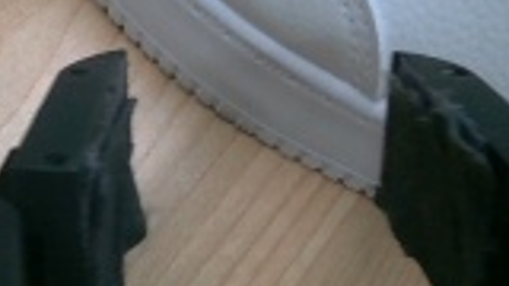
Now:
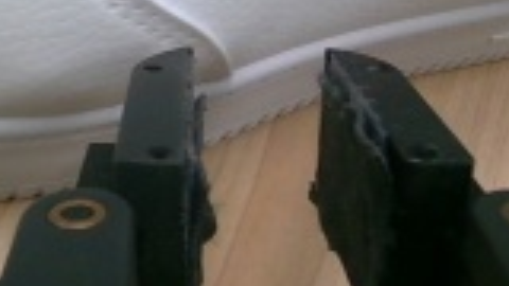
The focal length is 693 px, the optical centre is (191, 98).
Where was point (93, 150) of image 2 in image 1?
on the gripper
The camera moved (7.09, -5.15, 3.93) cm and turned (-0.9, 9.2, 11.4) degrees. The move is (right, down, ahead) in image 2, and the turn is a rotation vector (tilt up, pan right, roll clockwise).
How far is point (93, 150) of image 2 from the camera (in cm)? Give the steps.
In image 1: it moves with the camera, so can't triangulate
Depth by eye ≈ 9.7 cm
